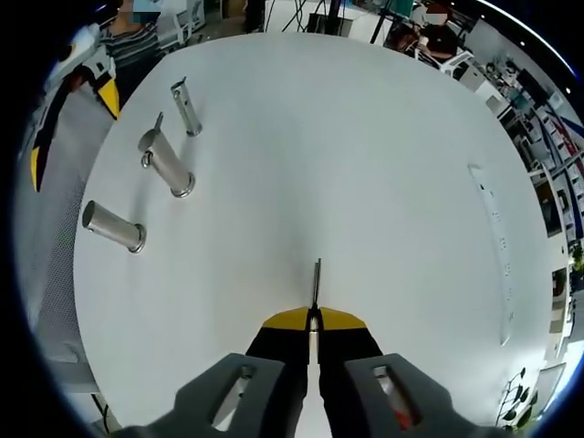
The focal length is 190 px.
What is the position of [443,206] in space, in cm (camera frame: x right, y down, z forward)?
(15.6, -1.9, 17.7)

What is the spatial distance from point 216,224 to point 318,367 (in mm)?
137

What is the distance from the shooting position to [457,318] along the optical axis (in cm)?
13.8

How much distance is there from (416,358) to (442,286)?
0.074 meters

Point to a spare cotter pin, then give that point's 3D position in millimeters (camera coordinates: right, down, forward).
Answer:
(317, 275), at (9, 38, 138)

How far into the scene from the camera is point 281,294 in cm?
13.1

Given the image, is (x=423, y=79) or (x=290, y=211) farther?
(x=423, y=79)

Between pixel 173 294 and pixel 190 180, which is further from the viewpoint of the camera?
pixel 190 180

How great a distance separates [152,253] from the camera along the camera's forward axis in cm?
12.5

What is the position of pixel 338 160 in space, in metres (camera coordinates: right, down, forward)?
(0.033, -0.060, 0.174)

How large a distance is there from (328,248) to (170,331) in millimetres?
147

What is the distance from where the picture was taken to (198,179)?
0.496 ft

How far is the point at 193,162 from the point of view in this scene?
0.511 ft

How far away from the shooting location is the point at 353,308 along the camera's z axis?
13.4 centimetres

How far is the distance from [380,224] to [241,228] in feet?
0.376

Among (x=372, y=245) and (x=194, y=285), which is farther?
(x=372, y=245)

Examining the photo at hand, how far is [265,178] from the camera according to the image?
0.159 meters

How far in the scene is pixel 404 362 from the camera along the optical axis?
50mm
